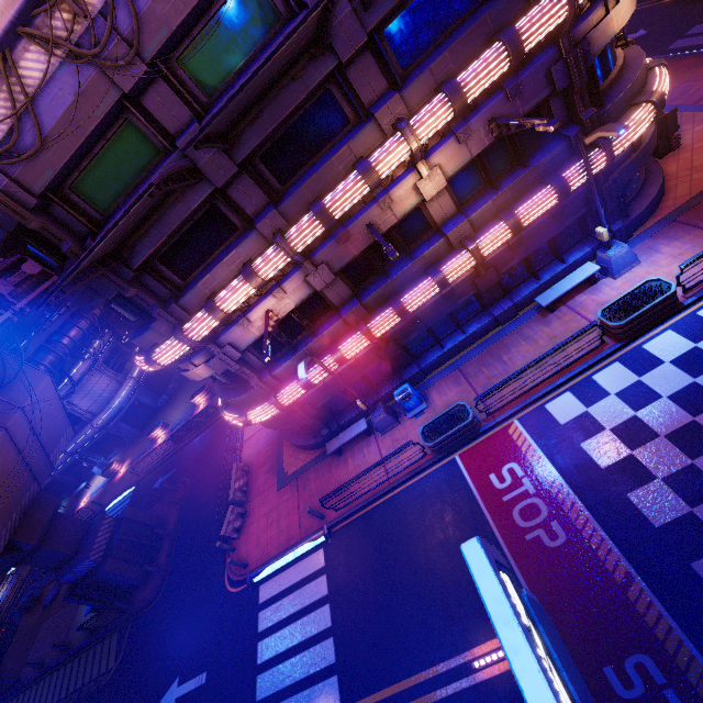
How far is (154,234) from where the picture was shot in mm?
11383

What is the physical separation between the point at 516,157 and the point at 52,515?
28.9 meters

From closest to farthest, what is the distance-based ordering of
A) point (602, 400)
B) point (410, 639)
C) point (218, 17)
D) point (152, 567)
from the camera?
point (218, 17), point (410, 639), point (602, 400), point (152, 567)

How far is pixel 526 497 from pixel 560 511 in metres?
1.02

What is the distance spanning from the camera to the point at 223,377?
53.5ft

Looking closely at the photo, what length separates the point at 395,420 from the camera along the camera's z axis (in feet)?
53.1

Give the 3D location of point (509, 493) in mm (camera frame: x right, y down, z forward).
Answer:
(5248, 4736, 11703)

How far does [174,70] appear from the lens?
967 cm

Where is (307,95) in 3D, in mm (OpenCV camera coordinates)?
(-1283, -7399, 10141)

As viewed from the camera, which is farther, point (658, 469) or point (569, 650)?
point (658, 469)

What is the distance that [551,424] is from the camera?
480 inches

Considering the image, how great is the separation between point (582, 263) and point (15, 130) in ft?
63.6

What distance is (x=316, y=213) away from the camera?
36.3 feet

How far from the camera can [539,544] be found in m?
10.3

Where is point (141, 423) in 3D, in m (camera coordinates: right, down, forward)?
(-23.23, 7.94, 38.81)

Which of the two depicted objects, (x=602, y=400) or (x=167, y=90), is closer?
(x=167, y=90)

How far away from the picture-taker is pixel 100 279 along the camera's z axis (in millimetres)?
11602

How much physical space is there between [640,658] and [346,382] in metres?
12.1

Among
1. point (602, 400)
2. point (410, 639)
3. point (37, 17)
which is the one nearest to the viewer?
point (37, 17)

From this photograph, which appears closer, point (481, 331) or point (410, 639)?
point (410, 639)

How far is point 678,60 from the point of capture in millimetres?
19594

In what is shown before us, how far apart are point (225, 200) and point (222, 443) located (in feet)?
64.1

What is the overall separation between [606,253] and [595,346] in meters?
3.90
